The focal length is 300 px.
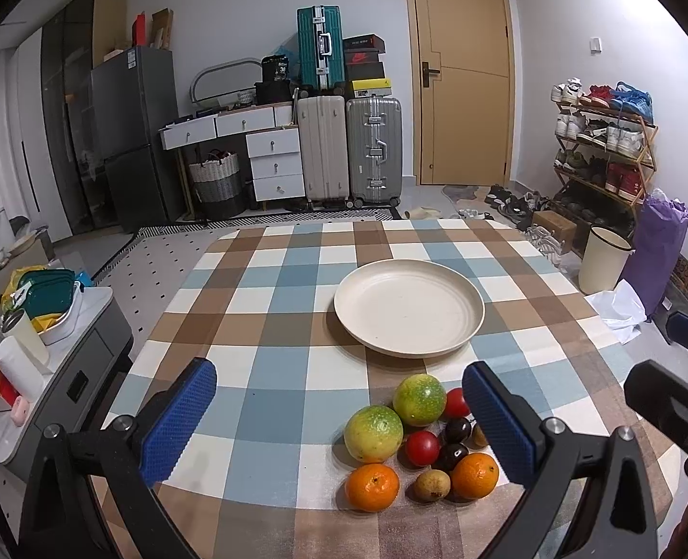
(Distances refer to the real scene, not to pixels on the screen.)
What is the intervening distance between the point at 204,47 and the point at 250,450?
2630 millimetres

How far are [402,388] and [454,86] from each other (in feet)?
8.229

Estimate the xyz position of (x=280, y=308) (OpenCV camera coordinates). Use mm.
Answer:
(-90, 42, 411)

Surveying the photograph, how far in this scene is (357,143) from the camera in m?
1.729

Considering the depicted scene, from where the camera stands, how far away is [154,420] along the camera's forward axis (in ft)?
0.216

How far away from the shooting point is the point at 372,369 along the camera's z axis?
0.315 m

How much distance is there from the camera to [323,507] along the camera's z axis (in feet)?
0.616

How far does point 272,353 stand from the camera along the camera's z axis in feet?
1.113

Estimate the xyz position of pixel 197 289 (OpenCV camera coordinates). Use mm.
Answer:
(-248, 17, 458)

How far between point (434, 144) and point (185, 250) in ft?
6.756

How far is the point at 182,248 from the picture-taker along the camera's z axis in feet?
5.305

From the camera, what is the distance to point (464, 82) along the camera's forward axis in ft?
6.182

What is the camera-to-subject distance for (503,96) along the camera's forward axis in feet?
6.314

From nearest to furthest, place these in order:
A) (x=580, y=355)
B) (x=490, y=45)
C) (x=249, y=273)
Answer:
(x=580, y=355) < (x=249, y=273) < (x=490, y=45)

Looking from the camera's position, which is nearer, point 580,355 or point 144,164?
point 580,355

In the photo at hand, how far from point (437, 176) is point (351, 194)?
921mm

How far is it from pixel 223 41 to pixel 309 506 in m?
2.641

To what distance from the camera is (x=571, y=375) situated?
0.268 meters

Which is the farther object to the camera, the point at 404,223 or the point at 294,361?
the point at 404,223

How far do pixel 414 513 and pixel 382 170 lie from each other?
187.9 centimetres

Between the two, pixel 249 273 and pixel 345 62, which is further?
pixel 345 62

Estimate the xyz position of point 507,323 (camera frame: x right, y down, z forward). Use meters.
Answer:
(0.224, 0.061, 0.359)

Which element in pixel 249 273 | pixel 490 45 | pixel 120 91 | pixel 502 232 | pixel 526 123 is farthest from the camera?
pixel 526 123
